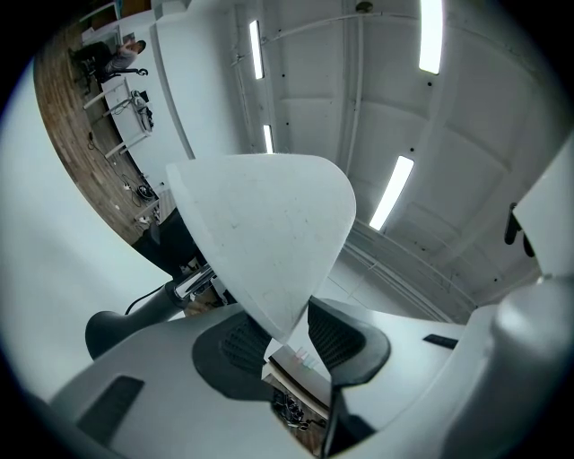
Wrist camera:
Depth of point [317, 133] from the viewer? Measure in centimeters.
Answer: I'd estimate 243.8 cm.
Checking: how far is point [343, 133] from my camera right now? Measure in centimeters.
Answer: 204.8 cm or so.
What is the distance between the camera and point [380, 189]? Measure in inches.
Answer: Looks like 91.3 in.
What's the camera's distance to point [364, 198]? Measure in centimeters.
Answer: Looks like 271.2 cm.
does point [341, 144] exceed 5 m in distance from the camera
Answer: No
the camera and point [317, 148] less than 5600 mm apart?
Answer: Yes
